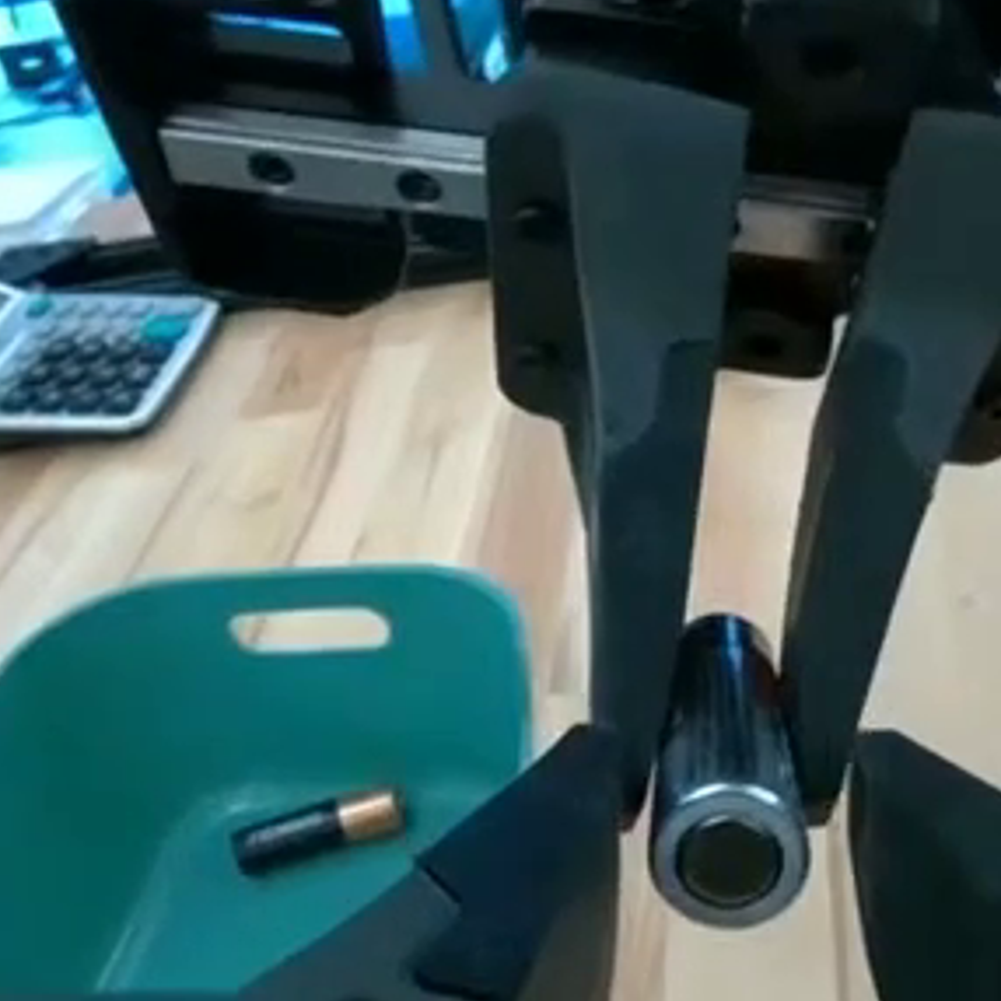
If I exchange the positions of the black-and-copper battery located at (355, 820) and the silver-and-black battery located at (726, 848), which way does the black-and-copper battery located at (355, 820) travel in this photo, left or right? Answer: Right
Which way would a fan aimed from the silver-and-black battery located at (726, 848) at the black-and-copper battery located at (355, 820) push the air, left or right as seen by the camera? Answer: Left
